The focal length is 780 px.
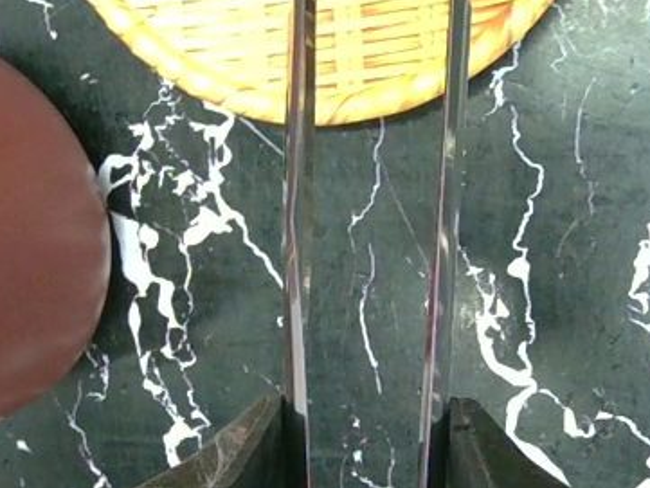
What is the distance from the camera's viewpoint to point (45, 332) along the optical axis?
0.249 meters

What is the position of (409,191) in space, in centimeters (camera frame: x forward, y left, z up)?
(26.3, -2.9, 1.7)

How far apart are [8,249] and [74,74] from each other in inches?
3.50

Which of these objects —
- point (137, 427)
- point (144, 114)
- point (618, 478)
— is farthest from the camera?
point (137, 427)

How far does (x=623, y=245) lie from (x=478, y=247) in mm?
47

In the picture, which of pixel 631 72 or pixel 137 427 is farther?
pixel 137 427

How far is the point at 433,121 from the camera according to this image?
0.256 m

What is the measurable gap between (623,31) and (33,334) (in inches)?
7.84

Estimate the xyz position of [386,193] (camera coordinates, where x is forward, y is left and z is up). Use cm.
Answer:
(26.6, -2.1, 1.7)

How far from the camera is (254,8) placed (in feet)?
0.831

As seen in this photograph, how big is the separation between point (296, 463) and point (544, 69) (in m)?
0.158

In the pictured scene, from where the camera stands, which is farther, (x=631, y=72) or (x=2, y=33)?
(x=2, y=33)

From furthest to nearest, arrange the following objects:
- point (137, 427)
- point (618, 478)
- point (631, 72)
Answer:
point (137, 427) > point (618, 478) > point (631, 72)

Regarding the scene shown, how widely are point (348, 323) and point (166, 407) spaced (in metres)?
0.084

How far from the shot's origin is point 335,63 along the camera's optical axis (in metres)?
0.245

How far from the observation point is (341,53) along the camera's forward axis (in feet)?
0.804

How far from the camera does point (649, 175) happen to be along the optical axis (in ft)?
0.782

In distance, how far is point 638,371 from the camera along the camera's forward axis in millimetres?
249

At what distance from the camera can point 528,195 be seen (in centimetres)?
25.1

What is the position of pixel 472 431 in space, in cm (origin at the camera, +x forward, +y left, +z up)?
(11.7, -2.3, -2.9)

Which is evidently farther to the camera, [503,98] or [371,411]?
[371,411]

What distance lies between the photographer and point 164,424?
0.310m

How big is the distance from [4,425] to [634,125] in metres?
0.273
